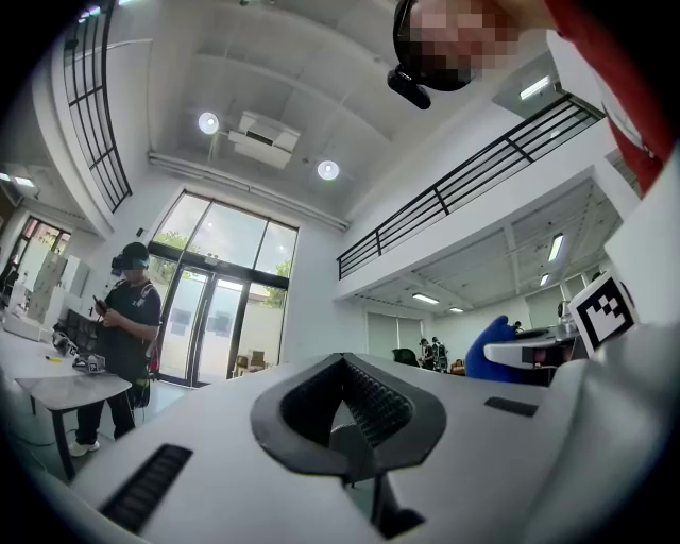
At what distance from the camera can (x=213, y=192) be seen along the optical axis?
11.064 ft

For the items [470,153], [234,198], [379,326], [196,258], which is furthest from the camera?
[379,326]

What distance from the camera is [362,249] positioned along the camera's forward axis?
399.9 cm

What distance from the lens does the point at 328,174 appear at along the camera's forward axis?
141.14 inches

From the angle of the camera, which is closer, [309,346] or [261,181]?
[309,346]

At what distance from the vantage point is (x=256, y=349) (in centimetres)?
305.8

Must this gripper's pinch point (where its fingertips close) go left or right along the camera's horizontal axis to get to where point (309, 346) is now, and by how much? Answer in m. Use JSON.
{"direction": "left", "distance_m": 0.692}

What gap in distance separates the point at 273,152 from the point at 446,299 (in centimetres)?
638.6

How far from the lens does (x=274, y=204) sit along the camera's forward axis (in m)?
4.171

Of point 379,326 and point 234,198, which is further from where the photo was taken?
point 379,326

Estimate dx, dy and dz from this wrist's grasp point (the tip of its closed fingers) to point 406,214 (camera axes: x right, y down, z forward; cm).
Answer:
(137.6, -129.1, 295.7)

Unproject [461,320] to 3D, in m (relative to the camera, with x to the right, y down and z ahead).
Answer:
(5.246, 2.005, 5.784)

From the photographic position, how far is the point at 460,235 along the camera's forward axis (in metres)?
1.855

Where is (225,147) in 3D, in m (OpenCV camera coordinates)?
(-3.154, -3.525, 3.200)

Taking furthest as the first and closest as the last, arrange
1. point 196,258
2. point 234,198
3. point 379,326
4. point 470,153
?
point 379,326 → point 234,198 → point 196,258 → point 470,153

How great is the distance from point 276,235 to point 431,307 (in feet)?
20.420

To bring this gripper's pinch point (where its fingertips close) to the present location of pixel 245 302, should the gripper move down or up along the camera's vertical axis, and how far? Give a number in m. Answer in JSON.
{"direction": "down", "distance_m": 0.590}

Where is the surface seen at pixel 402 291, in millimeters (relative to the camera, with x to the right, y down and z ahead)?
(1749, 501, 4293)

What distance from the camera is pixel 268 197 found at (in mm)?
3912

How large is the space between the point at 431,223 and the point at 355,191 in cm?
287.6

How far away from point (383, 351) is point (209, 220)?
6.291 meters

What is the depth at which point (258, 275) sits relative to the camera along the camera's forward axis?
3.628m

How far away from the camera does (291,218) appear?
14.358 feet

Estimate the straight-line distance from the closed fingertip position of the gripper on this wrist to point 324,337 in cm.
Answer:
396.7

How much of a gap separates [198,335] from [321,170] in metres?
4.588

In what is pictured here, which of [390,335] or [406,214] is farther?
[390,335]

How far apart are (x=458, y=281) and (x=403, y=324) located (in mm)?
2909
